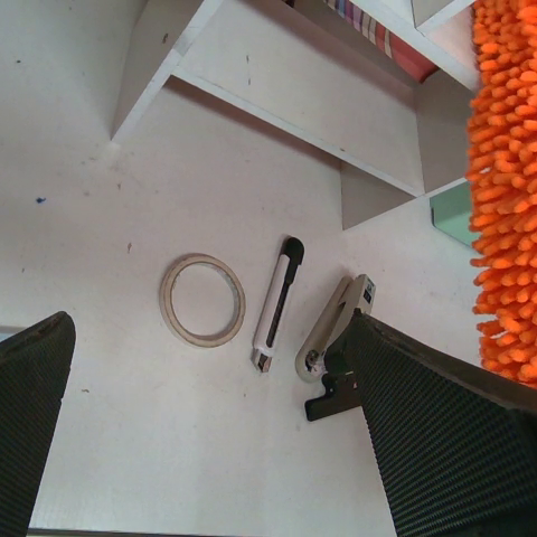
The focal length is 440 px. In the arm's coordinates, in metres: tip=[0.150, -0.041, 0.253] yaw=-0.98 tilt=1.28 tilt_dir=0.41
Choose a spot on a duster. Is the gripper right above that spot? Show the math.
Duster: at (523, 190)
Where the gripper would land: (51, 381)
Offset right in the image ≈ 0.234 m
Offset up in the image ≈ 0.113 m
Image right, in the arm's axes = (cos(yaw), sin(yaw)) = (cos(-0.98), sin(-0.98)) = (0.557, -0.830)
Image up, in the arm's axes = (-sin(yaw), cos(yaw)) = (0.830, 0.557)
Move = offset right · image right + offset up · image up = 0.234 · (0.557, -0.830) + 0.113 · (0.830, 0.557) = (0.224, -0.131) m
New position = tip + move = (0.150, -0.041) + (0.224, -0.131) = (0.374, -0.172) m
Length of the move = √(0.224² + (-0.131)²) = 0.259 m
Lined up (within 0.02 m)? 0.259 ≥ 0.02, so no
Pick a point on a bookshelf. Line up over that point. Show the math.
Bookshelf: at (304, 84)
Where the gripper would land: (51, 381)
Offset right in the image ≈ 0.172 m
Offset up in the image ≈ 0.274 m
Image right, in the arm's axes = (cos(yaw), sin(yaw)) = (cos(-0.98), sin(-0.98)) = (0.557, -0.830)
Image up, in the arm's axes = (-sin(yaw), cos(yaw)) = (0.830, 0.557)
Move = offset right · image right + offset up · image up = 0.172 · (0.557, -0.830) + 0.274 · (0.830, 0.557) = (0.323, 0.010) m
New position = tip + move = (0.150, -0.041) + (0.323, 0.010) = (0.473, -0.031) m
Length of the move = √(0.323² + 0.010²) = 0.323 m
Lined up already (within 0.02 m)? 0.323 ≥ 0.02, so no
